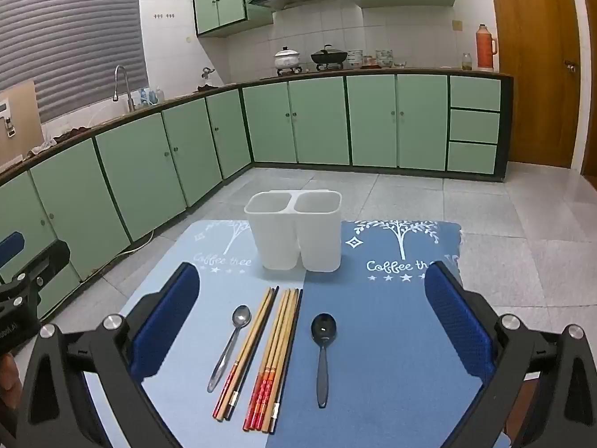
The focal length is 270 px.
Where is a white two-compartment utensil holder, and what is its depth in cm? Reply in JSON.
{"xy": [290, 222], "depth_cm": 41.9}
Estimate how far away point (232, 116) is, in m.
2.183
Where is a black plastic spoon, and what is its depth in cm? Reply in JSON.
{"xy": [323, 325], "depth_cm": 33.6}
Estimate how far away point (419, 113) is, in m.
1.735
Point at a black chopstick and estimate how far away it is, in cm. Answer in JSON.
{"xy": [278, 401], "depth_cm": 24.6}
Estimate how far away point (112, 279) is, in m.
1.180
